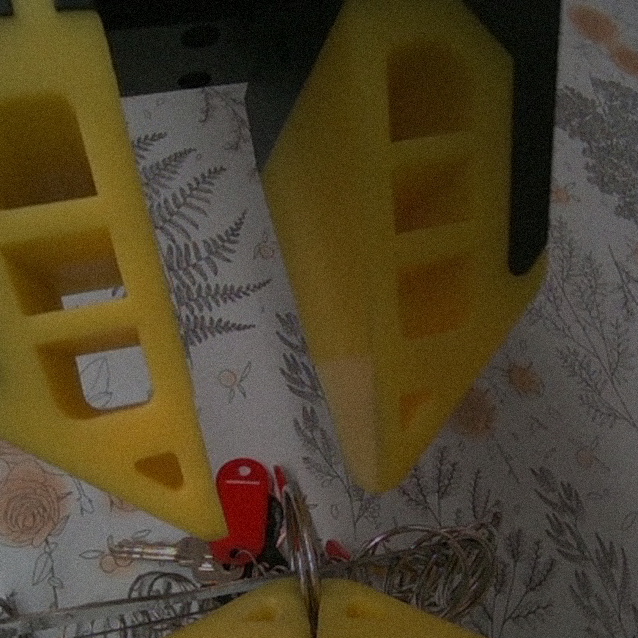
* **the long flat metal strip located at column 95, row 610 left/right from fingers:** Left: 8 centimeters.
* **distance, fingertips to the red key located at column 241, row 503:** 15 centimeters.
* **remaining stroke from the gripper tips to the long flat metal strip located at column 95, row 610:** 10 centimeters.
